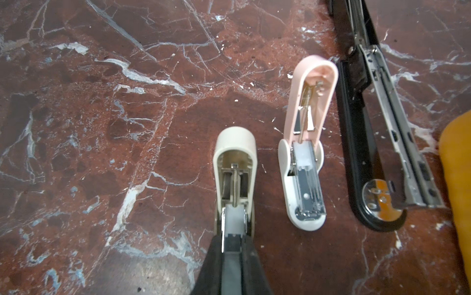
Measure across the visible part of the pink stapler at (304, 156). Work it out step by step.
Actual span ≈ 11.0 cm
Edge pixels: (298, 227), (313, 55)
Apparent span = √((313 − 298)² + (227 − 55)²) = 173 px
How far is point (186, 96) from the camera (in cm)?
17.8
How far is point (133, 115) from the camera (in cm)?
17.3
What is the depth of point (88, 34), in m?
0.219
